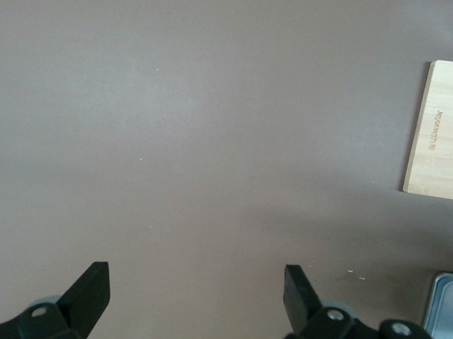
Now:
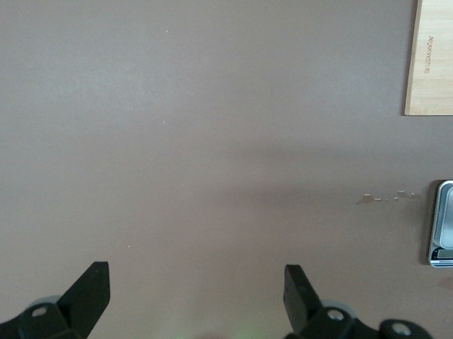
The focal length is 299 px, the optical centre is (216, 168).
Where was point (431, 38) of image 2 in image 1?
[440, 112]
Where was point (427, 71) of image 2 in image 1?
[432, 147]
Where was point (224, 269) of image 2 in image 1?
[182, 323]
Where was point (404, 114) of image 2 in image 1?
[402, 190]
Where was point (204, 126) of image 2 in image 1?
[182, 169]
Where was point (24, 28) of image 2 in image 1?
[23, 49]
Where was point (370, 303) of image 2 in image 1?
out of view
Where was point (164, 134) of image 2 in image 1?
[139, 171]
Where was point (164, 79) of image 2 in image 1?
[148, 116]
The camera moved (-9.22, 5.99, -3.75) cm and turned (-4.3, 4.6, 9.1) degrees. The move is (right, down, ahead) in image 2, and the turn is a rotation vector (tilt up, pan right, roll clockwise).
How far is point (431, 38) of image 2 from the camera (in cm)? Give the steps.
Same point in image 1: (440, 112)
Lens distortion: small
Corrected for the turn = (440, 112) rotated by (4.3, -4.6, -9.1) degrees = (396, 60)
Disparity in x = 396 − 431 = -35 px
Pixels from centre = 396 − 216 = 180 px
Depth = (focal length × move right − pixels from centre × move ahead) ÷ disparity = (299 × (-9.22) − 180 × (-3.75)) ÷ (-35) = (-2756.78 − (-675)) ÷ (-35) = -2081.78 ÷ (-35) = 59.5 cm
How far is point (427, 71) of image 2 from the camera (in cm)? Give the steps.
Same point in image 1: (432, 147)
Lens distortion: small
Corrected for the turn = (432, 147) rotated by (4.3, -4.6, -9.1) degrees = (392, 95)
Disparity in x = 392 − 427 = -35 px
Pixels from centre = 392 − 216 = 176 px
Depth = (focal length × move right − pixels from centre × move ahead) ÷ disparity = (299 × (-9.22) − 176 × (-3.75)) ÷ (-35) = (-2756.78 − (-660)) ÷ (-35) = -2096.78 ÷ (-35) = 59.9 cm
